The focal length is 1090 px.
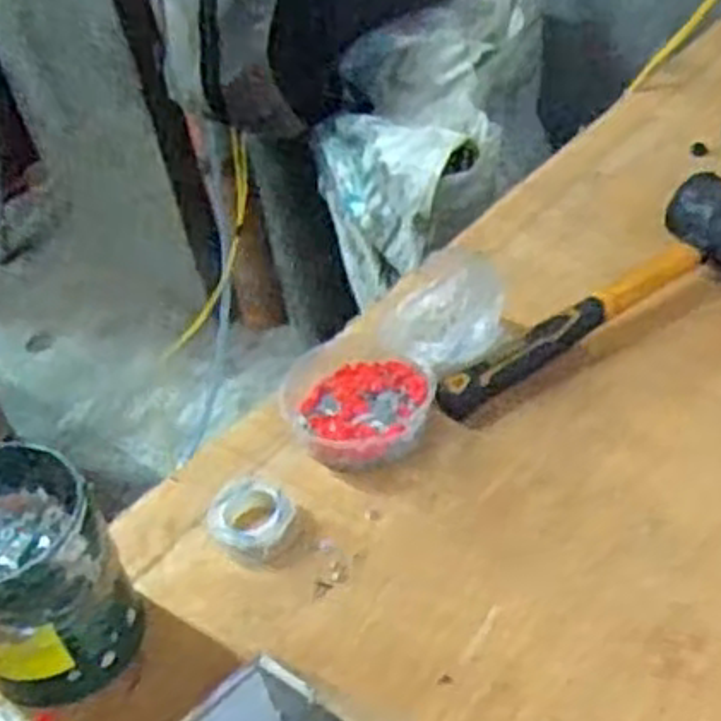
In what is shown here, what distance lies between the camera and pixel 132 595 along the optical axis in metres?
0.706

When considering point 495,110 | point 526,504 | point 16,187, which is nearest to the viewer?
point 526,504

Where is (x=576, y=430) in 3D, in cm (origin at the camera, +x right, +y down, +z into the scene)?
(16.2, 5.3, 81.3)

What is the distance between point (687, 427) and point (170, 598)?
15.41 inches

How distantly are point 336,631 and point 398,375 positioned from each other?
221mm

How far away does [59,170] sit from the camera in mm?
2248

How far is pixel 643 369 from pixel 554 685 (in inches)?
11.42

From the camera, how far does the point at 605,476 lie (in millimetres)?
780

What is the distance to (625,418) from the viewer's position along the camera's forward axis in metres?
0.812

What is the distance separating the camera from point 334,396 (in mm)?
836

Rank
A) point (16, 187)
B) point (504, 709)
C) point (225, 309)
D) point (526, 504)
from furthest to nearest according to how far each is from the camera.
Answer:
point (16, 187), point (225, 309), point (526, 504), point (504, 709)

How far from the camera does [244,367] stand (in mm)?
1949

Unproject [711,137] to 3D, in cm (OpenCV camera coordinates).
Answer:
(33.6, -21.1, 105.2)

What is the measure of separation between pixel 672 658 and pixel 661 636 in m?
0.018

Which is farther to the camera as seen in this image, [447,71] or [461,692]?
[447,71]

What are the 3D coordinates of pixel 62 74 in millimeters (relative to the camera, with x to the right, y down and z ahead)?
(-536, -511, 2103)

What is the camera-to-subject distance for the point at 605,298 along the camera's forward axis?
86.8 cm

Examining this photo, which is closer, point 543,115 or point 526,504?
point 526,504

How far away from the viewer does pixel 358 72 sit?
4.863 ft

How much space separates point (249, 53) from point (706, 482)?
85.2 centimetres

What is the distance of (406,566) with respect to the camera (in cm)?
73.7

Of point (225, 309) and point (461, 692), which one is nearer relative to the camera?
point (461, 692)

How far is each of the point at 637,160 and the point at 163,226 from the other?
147.3cm
